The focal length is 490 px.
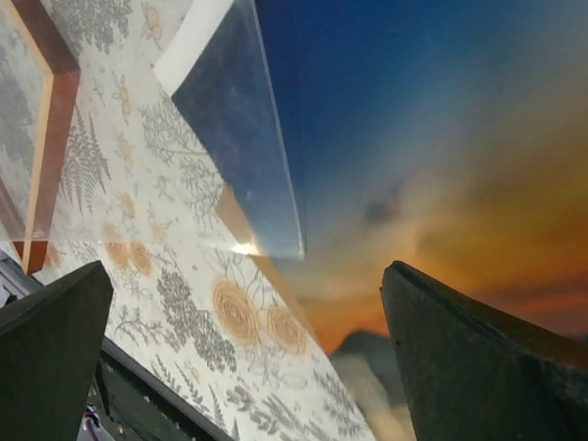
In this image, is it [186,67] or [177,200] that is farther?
[177,200]

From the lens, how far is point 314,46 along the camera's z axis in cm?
16.8

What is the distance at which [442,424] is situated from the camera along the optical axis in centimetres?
10.7

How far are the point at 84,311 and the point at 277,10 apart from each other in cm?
12.2

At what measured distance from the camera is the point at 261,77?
0.189m

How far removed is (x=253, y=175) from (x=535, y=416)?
15.8 centimetres

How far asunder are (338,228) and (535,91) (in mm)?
85

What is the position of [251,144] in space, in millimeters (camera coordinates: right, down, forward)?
(-19, -32, 206)

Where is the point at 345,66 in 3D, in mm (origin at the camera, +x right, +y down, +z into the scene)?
(17, -51, 163)

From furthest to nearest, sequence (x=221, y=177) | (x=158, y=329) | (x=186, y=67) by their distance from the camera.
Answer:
(x=158, y=329)
(x=221, y=177)
(x=186, y=67)

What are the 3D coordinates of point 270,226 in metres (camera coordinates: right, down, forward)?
(-0.011, 0.003, 0.219)

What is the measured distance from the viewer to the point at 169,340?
351 mm

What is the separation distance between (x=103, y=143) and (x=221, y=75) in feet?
0.521

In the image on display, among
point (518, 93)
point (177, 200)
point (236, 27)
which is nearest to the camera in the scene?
point (518, 93)

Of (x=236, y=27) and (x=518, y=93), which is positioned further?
(x=236, y=27)

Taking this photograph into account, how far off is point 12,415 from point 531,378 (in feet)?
0.284

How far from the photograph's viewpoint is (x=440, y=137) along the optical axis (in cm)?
14.8

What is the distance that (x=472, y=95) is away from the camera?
5.43 inches

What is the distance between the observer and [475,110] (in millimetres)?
139

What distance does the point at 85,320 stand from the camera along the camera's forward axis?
121mm

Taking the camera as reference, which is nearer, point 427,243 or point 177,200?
point 427,243

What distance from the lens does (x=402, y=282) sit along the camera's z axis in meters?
0.132

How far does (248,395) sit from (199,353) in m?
0.049
